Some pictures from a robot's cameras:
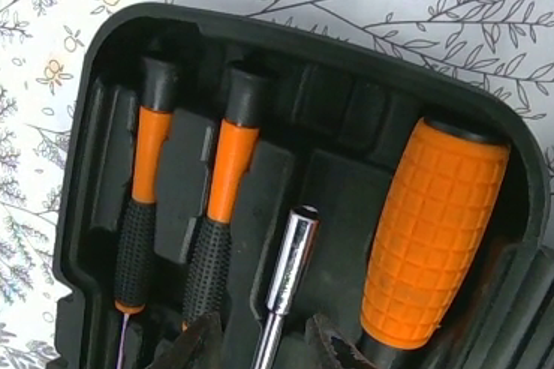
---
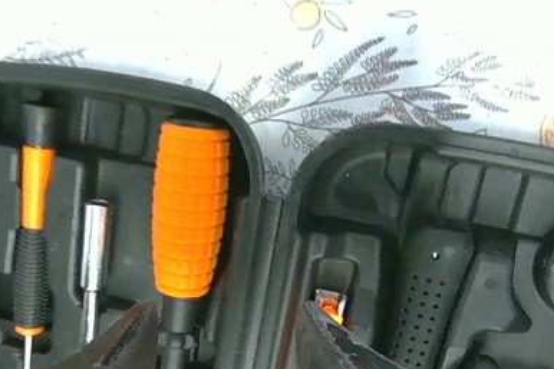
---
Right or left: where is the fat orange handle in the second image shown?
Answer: left
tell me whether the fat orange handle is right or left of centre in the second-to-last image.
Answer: right
